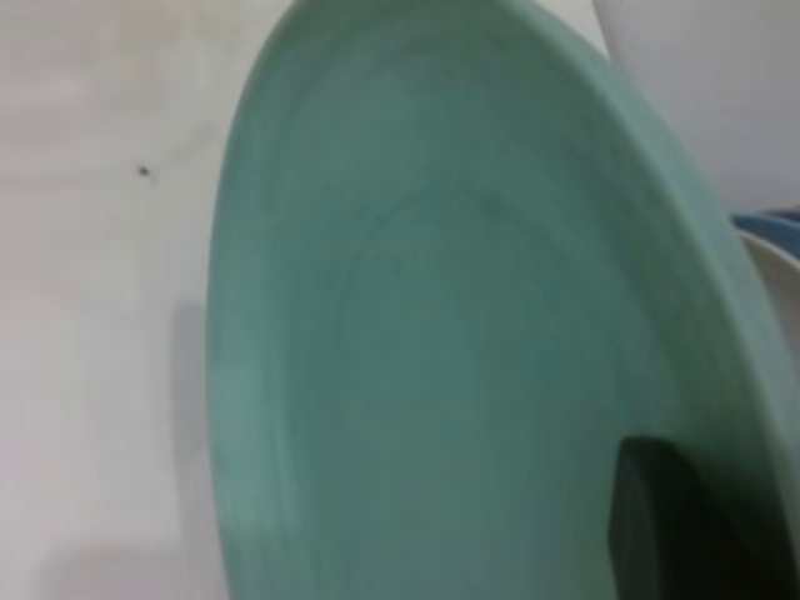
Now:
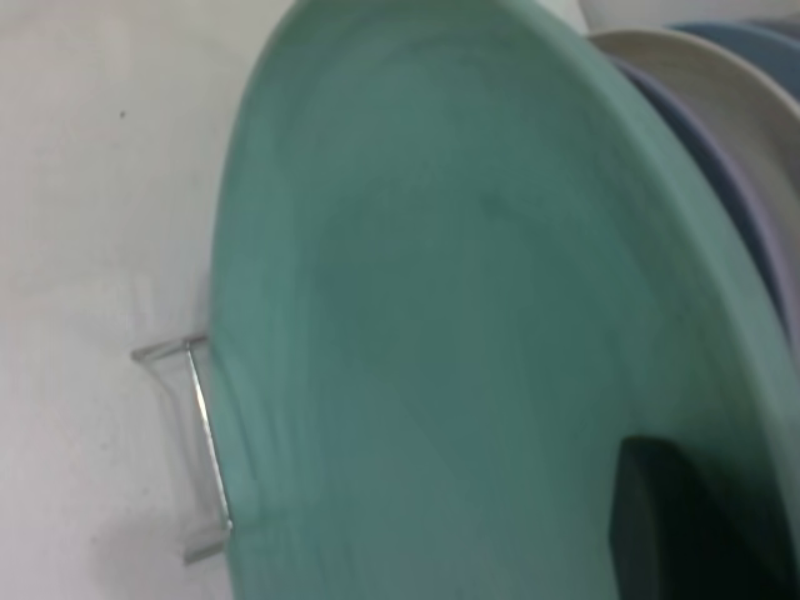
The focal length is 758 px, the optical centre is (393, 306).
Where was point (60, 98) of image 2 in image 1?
[206, 224]
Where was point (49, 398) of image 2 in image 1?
[182, 488]
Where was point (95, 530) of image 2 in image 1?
out of view
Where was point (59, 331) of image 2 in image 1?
[194, 429]
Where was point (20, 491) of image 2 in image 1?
[154, 571]
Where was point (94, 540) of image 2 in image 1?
out of view
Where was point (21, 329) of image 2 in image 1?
[164, 426]
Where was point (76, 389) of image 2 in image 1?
[205, 481]
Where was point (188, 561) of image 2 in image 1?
out of view
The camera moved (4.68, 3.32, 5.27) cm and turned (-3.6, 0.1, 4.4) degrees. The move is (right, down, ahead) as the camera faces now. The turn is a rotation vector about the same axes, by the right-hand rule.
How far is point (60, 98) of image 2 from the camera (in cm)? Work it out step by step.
Match in image 1: (206, 224)
Lens distortion: small
With the camera's turn undone = (206, 224) rotated by (3.6, -0.1, -4.4) degrees = (195, 190)
Shift in x = 195 - 60 = 135 px
Pixels from centre = 195 - 393 = -198 px
Depth = (focal length * move right - pixels from centre * move ahead) / shift = (758 * 4.68 - (-198) * 5.27) / 135 = (3547.44 - (-1043.46)) / 135 = 4590.9 / 135 = 34.0 cm
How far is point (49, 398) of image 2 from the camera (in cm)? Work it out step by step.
Match in image 1: (182, 488)
Lens distortion: small
With the camera's turn undone = (182, 488) rotated by (3.6, -0.1, -4.4) degrees = (196, 454)
Shift in x = 196 - 49 = 147 px
Pixels from centre = 196 - 393 = -197 px
Depth = (focal length * move right - pixels from centre * move ahead) / shift = (758 * 4.68 - (-197) * 5.27) / 147 = (3547.44 - (-1038.19)) / 147 = 4585.63 / 147 = 31.2 cm
